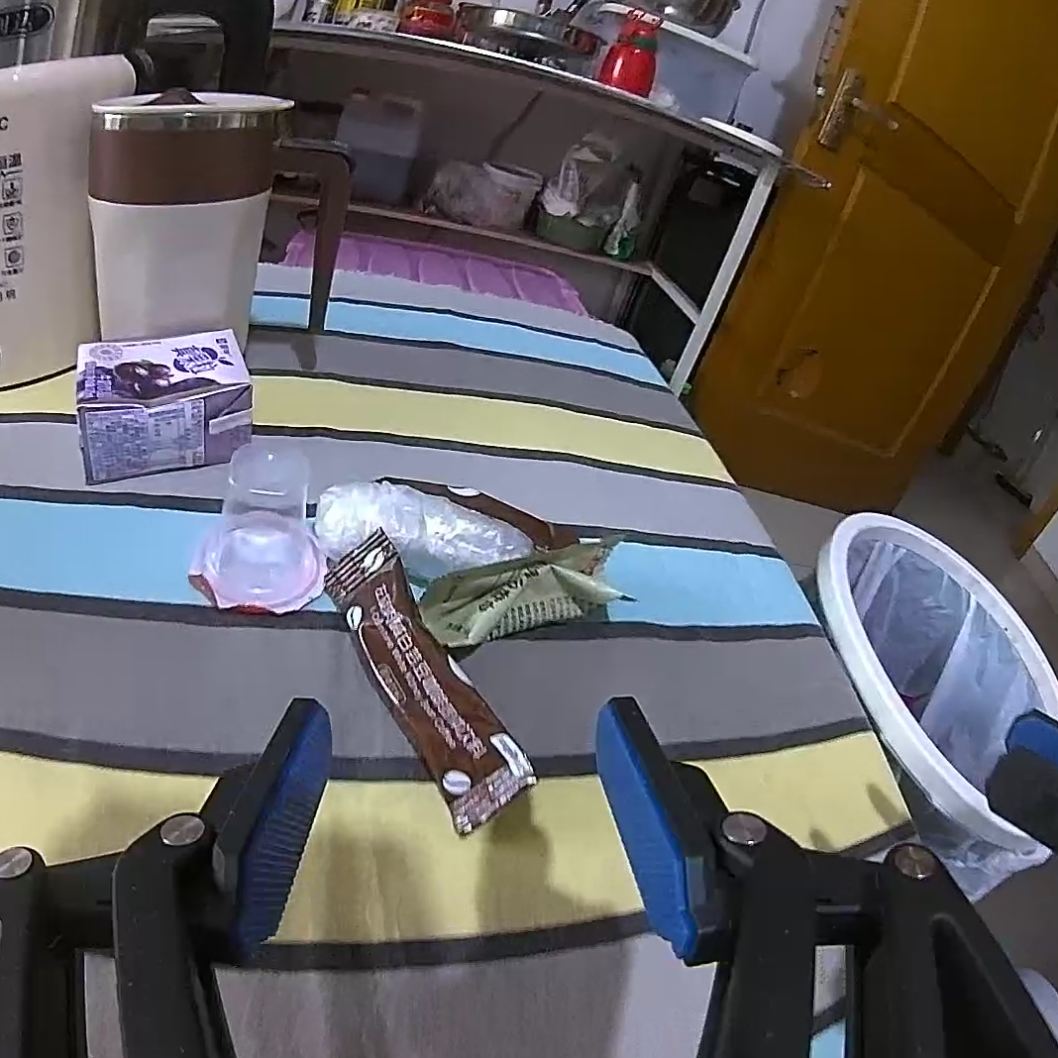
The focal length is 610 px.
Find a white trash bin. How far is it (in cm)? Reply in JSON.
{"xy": [939, 656], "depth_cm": 35.9}
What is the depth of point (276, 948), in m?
0.116
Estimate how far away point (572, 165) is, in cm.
93.0
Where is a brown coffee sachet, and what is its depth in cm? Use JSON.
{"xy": [476, 764], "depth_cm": 15.4}
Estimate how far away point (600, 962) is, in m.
0.130
